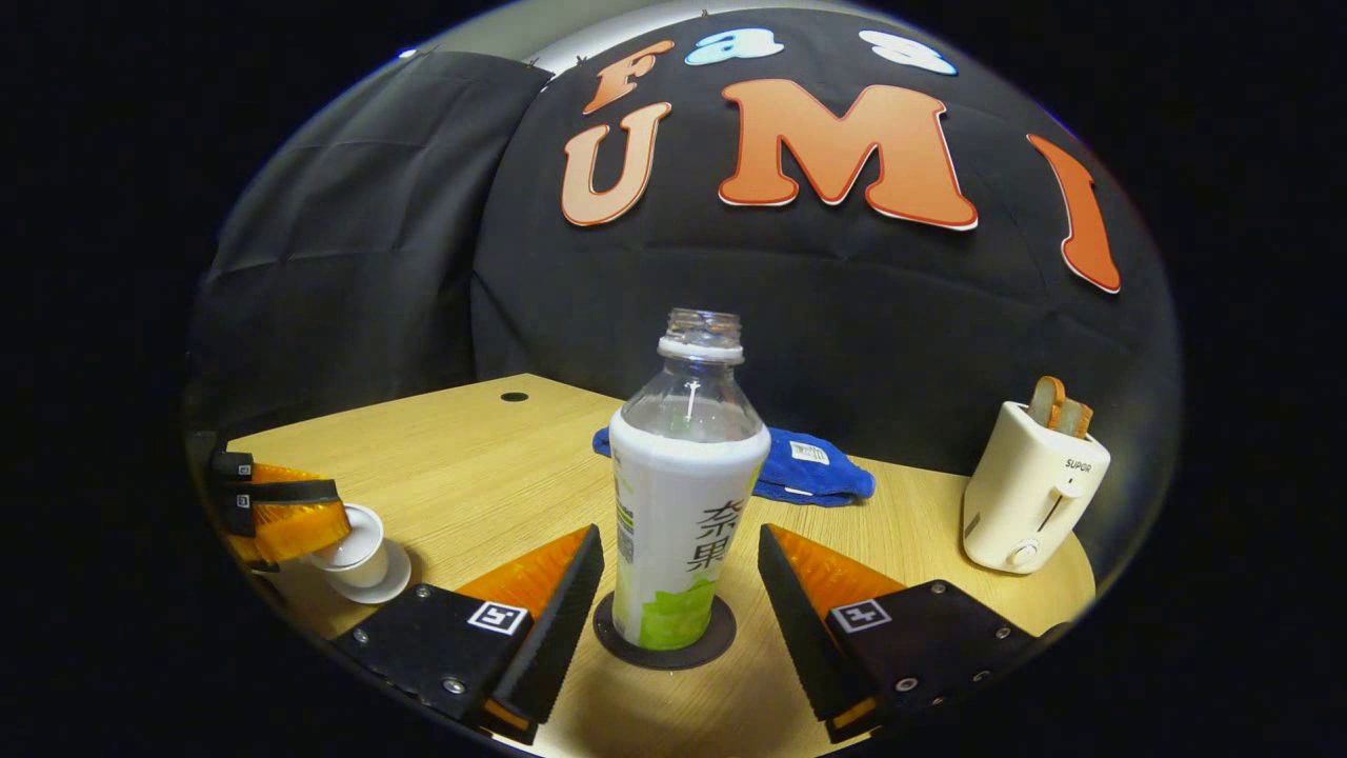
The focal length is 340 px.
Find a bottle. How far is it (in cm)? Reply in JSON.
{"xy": [689, 438], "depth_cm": 8.8}
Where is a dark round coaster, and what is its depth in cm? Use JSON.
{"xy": [718, 627], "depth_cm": 14.1}
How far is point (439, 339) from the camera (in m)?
0.690
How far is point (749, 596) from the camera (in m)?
0.171
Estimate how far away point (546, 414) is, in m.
0.468
